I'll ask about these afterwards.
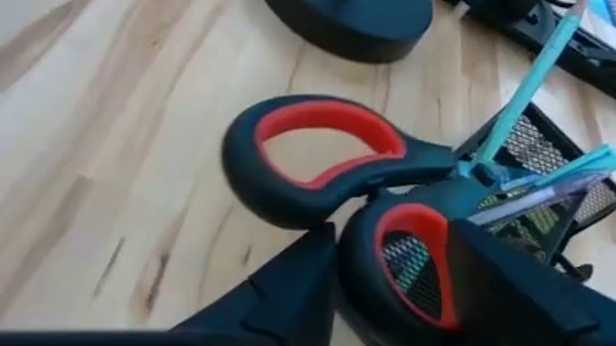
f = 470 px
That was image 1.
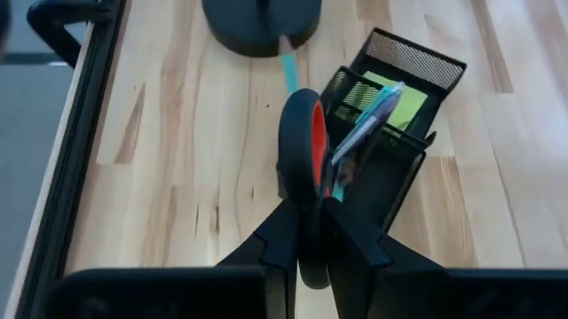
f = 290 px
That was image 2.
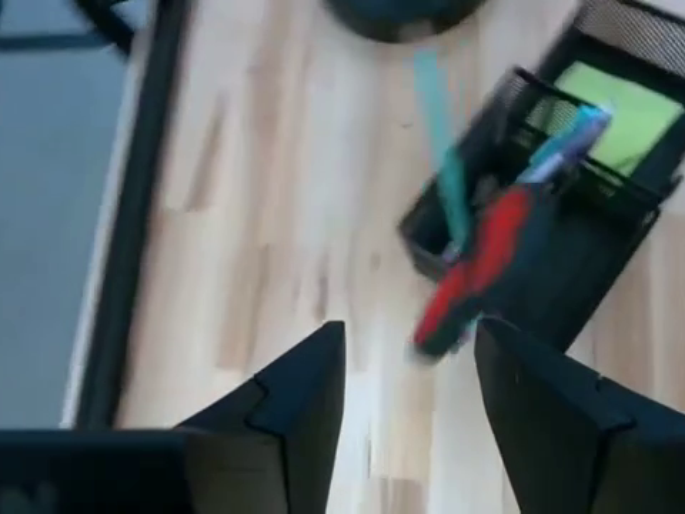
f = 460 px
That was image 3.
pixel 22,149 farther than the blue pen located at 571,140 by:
127.4 cm
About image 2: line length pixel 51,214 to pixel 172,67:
20.1 cm
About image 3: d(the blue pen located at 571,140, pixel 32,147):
166.4 cm
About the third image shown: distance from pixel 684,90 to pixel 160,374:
39.9 cm
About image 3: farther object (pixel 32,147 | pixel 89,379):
pixel 32,147
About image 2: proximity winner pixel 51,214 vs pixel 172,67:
pixel 51,214
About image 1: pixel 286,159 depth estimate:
27.1 cm
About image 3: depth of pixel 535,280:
27.7 cm
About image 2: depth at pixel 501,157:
30.2 cm
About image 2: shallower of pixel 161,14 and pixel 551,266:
pixel 551,266
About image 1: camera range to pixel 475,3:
42.9 cm
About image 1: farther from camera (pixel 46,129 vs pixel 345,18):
pixel 345,18
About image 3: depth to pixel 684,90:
27.9 cm
